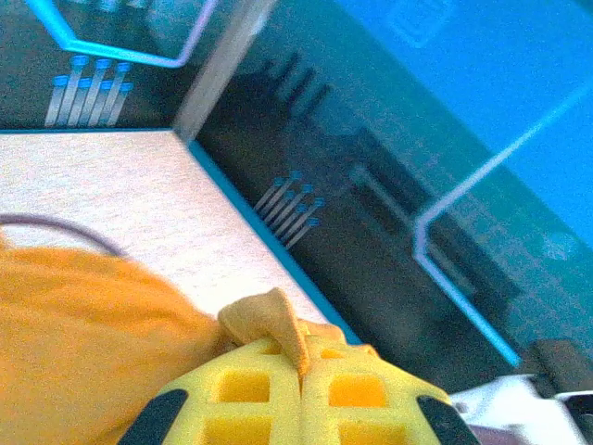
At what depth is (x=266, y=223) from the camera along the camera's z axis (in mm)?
786

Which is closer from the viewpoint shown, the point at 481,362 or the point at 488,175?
the point at 488,175

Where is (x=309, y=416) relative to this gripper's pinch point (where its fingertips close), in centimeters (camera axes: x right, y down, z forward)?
(0.1, -0.3, -3.6)

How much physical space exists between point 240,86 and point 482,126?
46.6cm

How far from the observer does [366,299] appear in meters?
0.706

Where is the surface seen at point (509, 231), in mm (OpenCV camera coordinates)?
(329, 14, 554)

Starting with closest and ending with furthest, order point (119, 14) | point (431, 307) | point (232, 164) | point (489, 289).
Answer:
point (119, 14)
point (489, 289)
point (431, 307)
point (232, 164)

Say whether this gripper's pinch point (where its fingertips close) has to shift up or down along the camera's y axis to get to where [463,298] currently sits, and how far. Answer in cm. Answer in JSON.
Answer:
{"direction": "down", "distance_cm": 9.7}

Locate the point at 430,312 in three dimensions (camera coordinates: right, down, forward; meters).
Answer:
(0.241, 0.163, 0.647)

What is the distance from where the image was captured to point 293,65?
2.210 ft

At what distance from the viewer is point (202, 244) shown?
63.0cm

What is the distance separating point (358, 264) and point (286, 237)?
0.536 ft

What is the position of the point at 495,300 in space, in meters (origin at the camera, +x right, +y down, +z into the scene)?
(0.326, 0.129, 0.587)

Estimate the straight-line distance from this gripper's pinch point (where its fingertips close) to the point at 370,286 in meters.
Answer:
0.626

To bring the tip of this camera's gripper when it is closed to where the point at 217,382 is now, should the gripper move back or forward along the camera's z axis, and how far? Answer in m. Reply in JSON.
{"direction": "back", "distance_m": 0.025}

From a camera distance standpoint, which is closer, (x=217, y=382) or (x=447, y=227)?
(x=217, y=382)

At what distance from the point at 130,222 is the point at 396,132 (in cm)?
45.8

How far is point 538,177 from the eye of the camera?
519 millimetres

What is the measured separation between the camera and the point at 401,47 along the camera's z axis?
57.2 cm

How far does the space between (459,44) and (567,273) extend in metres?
0.376

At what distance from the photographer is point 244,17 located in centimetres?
66.9

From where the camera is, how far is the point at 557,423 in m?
0.147

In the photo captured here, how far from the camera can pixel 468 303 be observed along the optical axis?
2.000ft

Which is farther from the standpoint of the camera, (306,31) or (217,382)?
(306,31)

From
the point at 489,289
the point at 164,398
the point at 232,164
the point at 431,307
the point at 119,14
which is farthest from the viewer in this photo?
the point at 232,164

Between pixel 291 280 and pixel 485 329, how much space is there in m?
0.352

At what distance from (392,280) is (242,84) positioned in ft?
1.611
